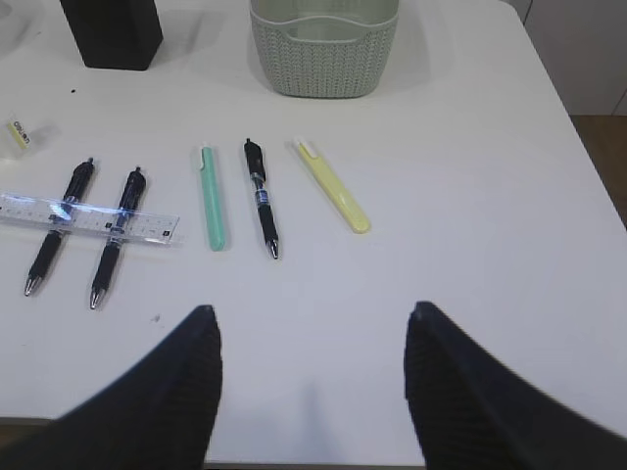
How far do I shift left or right to line up with the black pen at (135, 183)?
Left: 0.153 m
How much more must the gripper move forward for its fingers to be level with the black pen at (135, 183)?
0.315 m
